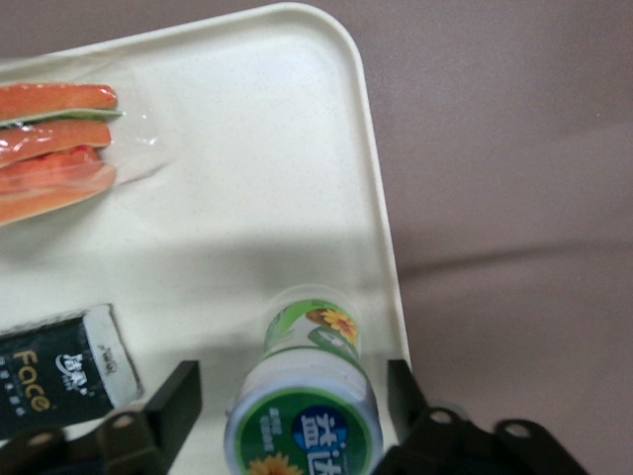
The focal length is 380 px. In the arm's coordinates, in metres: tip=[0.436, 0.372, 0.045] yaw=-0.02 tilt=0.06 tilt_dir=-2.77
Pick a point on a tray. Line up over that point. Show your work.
Tray: at (264, 203)
Where the gripper would land: (297, 369)
Offset right in the image ≈ -0.021 m
Offset up in the image ≈ 0.065 m
Image right, in the arm's axes = (cos(yaw), sin(yaw)) = (cos(-0.02), sin(-0.02)) = (1.000, -0.020)
Image up, in the arm's axes = (-sin(yaw), cos(yaw)) = (0.020, 1.000)
Move = offset right · image right + offset up · image up = -0.021 · (1.000, -0.020) + 0.065 · (0.020, 1.000) = (-0.020, 0.065) m
Goal = tip + move = (0.436, 0.372) + (-0.020, 0.065) = (0.416, 0.437) m
Distance to move = √((-0.020)² + 0.065²) = 0.068 m
Lined up before the move (within 0.02 m)? 0.068 ≥ 0.02, so no
